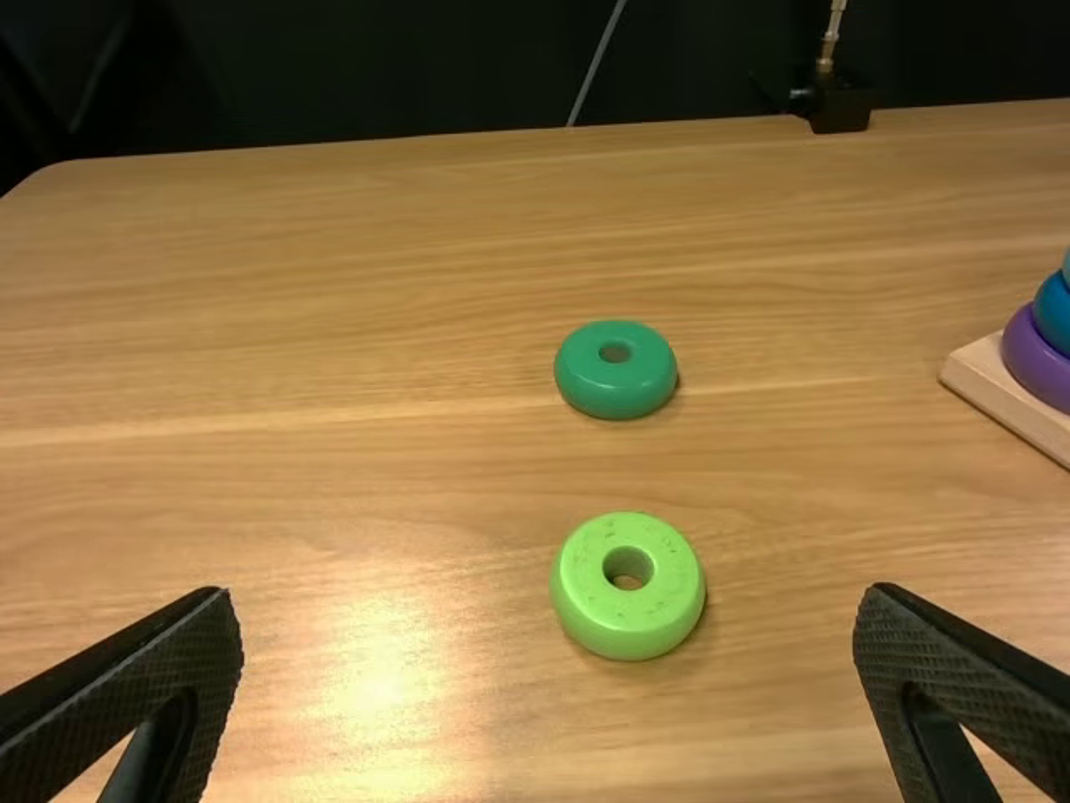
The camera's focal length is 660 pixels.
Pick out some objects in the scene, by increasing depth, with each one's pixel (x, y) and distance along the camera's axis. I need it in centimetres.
1. wooden ring stacker: [629, 586], 23.0 cm
2. purple ring: [1030, 360], 27.6 cm
3. dark green ring: [607, 370], 30.0 cm
4. black clamp: [838, 101], 52.9 cm

